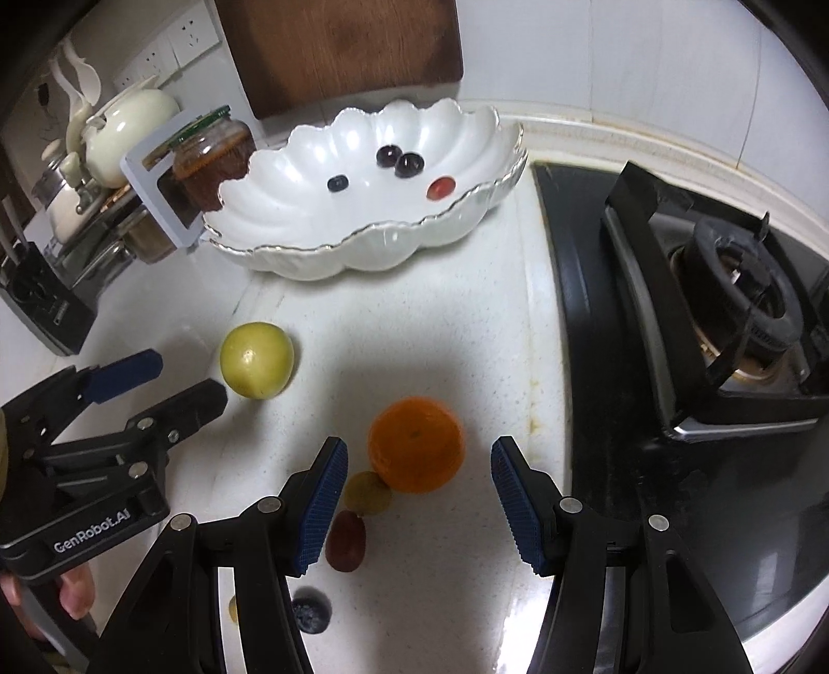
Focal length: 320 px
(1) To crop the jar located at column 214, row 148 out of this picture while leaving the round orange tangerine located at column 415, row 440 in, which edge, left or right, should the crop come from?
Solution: left
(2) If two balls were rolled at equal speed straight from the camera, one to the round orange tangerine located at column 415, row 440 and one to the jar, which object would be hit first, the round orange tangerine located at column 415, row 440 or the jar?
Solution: the round orange tangerine
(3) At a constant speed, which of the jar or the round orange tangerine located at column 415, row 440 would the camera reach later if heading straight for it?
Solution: the jar
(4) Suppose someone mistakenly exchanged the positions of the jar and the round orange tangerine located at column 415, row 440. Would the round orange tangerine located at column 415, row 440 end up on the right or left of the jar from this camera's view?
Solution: left
